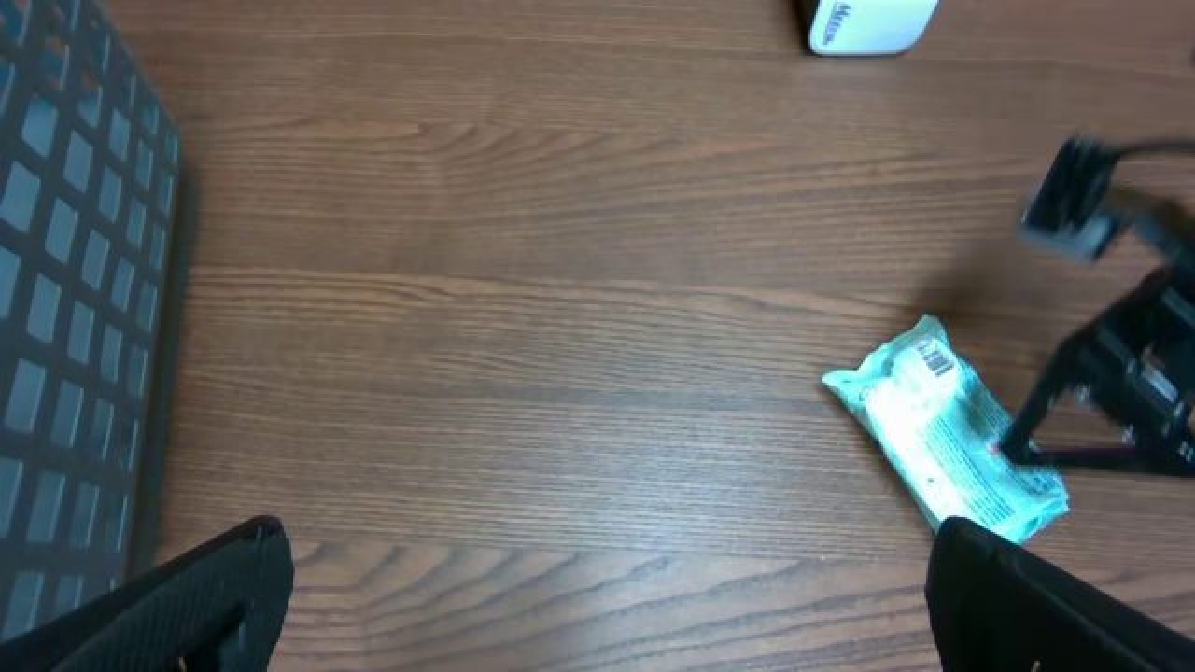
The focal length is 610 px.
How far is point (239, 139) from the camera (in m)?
0.422
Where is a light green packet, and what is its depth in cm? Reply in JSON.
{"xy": [915, 392], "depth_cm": 33.3}
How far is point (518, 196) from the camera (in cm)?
41.0
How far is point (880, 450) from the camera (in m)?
0.349
